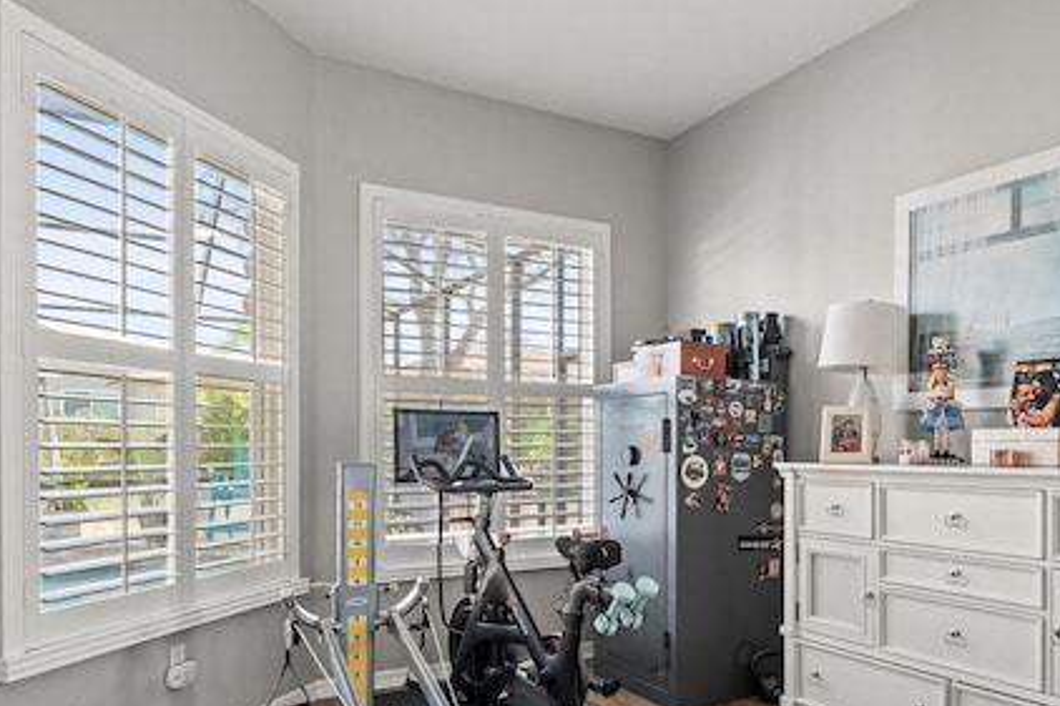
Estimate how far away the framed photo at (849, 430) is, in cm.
335.4
